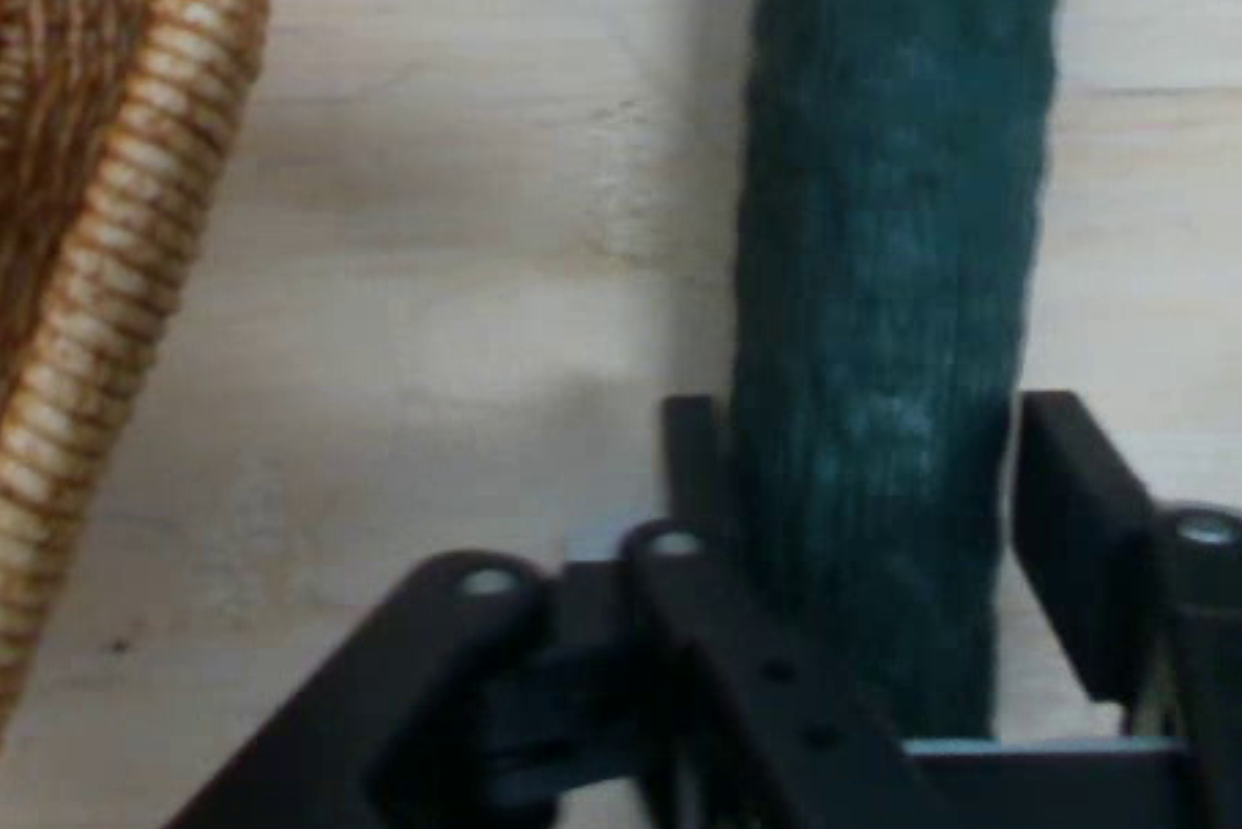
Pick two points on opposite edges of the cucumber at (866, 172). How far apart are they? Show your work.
Physical span ≈ 3.5 cm
Endpoints: (742, 159), (1039, 192)
Apparent span = √((1039 − 742)² + (192 − 159)²) = 299 px
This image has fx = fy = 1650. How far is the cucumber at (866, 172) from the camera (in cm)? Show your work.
Depth = focal length × physical span / apparent span = 1650 × 3.5 / 299 = 19.3 cm
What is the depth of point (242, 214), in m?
0.233
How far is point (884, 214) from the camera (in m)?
0.185
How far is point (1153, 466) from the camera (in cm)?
23.0
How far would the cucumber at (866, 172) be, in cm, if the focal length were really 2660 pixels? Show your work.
Depth = focal length × physical span / apparent span = 2660 × 3.5 / 299 = 31.1 cm
